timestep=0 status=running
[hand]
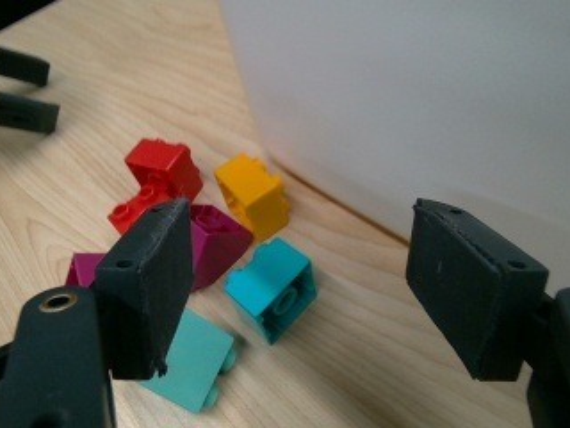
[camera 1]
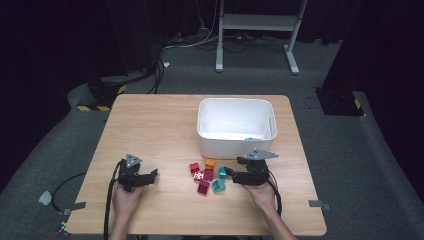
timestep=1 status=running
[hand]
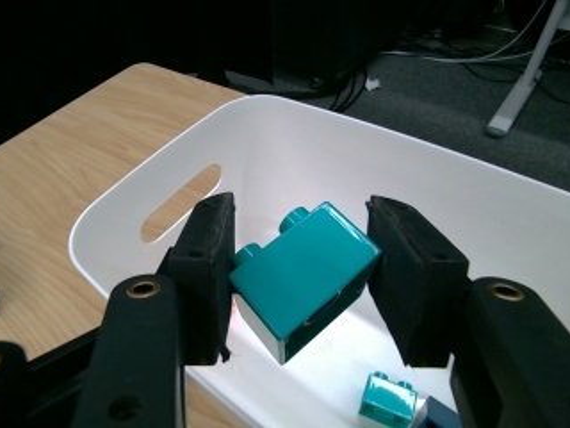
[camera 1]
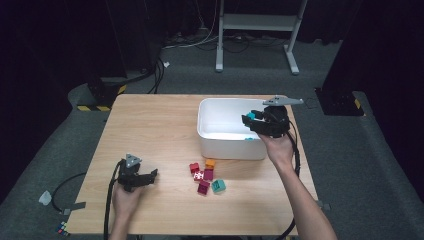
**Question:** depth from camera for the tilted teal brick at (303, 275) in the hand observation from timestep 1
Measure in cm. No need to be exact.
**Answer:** Approximately 9 cm

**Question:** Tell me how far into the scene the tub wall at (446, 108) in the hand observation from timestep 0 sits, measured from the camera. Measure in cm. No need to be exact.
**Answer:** Approximately 11 cm

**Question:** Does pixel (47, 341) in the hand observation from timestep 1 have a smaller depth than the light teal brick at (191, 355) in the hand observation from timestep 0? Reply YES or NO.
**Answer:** NO

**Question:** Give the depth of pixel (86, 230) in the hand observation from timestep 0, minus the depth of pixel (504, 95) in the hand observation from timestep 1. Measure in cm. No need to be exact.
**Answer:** -146 cm

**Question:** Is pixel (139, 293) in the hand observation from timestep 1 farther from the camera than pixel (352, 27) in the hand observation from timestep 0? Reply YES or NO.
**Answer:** NO

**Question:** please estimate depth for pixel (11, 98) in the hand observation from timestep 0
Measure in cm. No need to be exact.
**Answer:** Approximately 26 cm

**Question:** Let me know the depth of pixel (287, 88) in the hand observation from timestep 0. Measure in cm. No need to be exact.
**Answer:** Approximately 16 cm

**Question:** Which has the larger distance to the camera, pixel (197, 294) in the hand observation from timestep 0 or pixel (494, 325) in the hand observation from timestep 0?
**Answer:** Pixel (197, 294) in the hand observation from timestep 0

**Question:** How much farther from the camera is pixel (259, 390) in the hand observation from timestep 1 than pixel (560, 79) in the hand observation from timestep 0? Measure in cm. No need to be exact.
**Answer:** 20 cm

